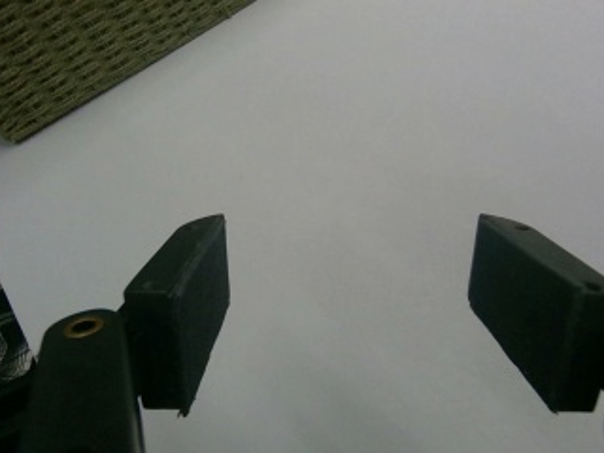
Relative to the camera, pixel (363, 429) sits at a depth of 183 millimeters.
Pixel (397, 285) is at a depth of 220 millimeters.
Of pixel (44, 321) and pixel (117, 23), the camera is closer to pixel (44, 321).
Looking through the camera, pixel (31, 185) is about 329 millimeters away.
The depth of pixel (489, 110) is 279 millimeters.
